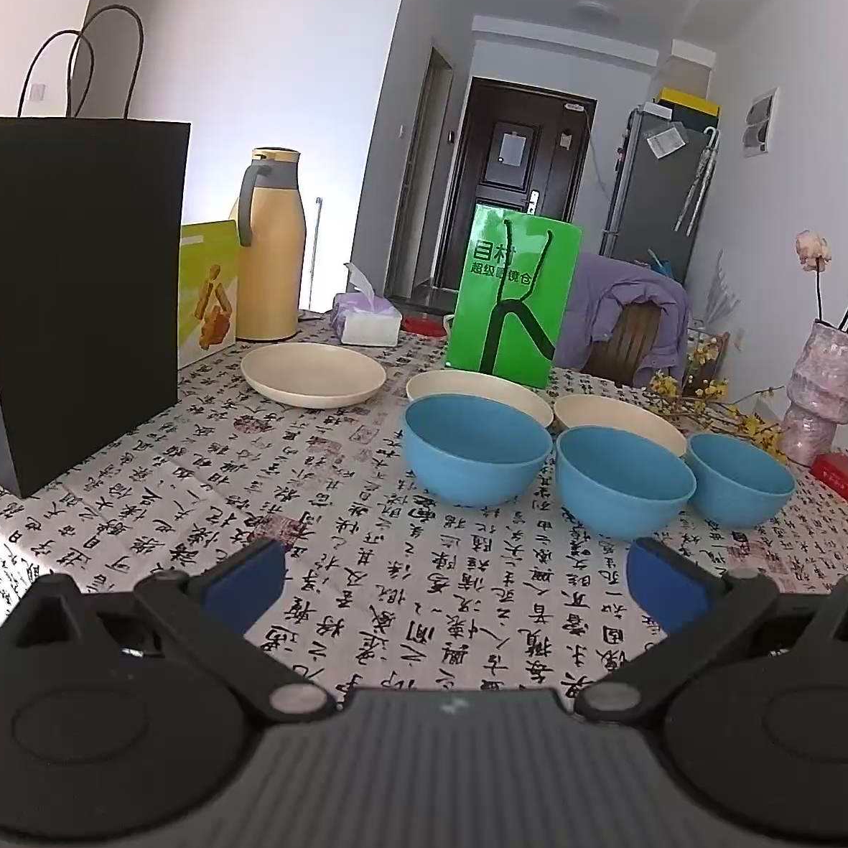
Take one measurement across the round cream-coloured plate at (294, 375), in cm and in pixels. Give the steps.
Physical size ≈ 20.2 cm
Edges: (241, 369), (384, 382)
Apparent size = sqrt((384 - 241)^2 + (382 - 369)^2) = 144 px
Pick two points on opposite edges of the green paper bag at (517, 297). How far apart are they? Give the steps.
Physical size ≈ 17.5 cm
Edges: (461, 284), (564, 308)
Apparent size = sqrt((564 - 461)^2 + (308 - 284)^2) = 106 px
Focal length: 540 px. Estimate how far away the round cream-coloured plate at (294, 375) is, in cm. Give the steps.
Depth = focal length * physical size / apparent size = 540 * 20.2 / 144 = 75.8 cm
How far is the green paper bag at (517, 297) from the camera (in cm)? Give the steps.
Depth = focal length * physical size / apparent size = 540 * 17.5 / 106 = 89.2 cm
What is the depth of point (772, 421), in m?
1.672
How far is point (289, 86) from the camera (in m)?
2.780
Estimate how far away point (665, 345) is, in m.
1.461
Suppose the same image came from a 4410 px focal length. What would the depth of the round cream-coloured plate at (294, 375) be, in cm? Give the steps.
Depth = focal length * physical size / apparent size = 4410 * 20.2 / 144 = 618.6 cm
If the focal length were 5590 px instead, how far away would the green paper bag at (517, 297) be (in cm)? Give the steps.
Depth = focal length * physical size / apparent size = 5590 * 17.5 / 106 = 922.9 cm
